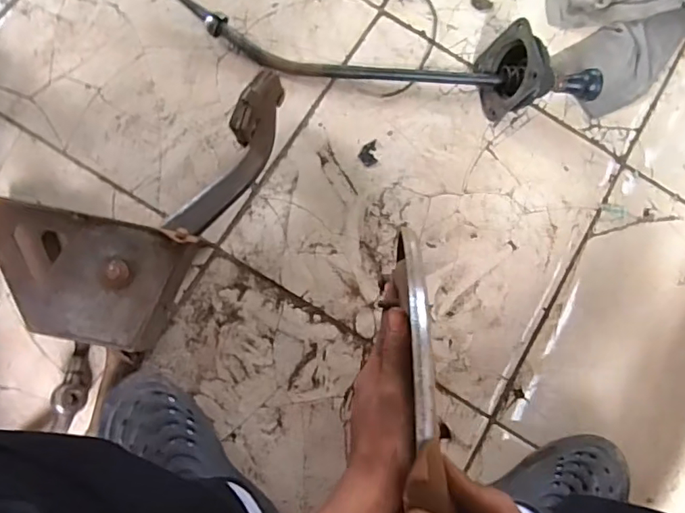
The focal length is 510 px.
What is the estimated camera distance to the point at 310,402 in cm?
62.6

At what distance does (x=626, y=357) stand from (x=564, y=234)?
17.5cm

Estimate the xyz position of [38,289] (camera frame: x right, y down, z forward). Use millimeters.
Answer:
(-313, 34, 550)

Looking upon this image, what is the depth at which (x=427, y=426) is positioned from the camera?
333mm

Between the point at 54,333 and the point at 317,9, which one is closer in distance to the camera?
the point at 54,333

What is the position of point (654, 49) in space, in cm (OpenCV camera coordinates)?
(43.6, -29.0, 69.2)

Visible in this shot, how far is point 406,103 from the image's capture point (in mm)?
678

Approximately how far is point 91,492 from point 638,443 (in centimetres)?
60.6

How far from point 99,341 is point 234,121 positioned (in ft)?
0.904

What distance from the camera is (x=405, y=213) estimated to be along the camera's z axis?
2.160 ft

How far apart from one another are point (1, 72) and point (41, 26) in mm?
75

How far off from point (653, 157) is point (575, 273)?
202 mm

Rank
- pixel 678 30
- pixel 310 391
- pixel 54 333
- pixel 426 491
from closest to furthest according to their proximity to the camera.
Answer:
pixel 426 491
pixel 54 333
pixel 310 391
pixel 678 30

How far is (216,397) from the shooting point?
2.035ft

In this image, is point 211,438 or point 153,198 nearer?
point 211,438

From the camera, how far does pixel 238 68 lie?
26.29 inches

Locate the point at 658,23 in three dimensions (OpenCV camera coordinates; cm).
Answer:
(44.4, -32.8, 69.4)

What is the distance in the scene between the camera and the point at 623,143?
0.688m

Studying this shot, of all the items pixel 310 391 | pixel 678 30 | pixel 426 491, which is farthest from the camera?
pixel 678 30

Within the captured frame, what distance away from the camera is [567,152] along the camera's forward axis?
68.2cm

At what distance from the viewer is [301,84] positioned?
0.671 m

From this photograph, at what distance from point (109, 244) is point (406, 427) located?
38.5cm

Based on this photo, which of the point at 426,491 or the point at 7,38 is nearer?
the point at 426,491
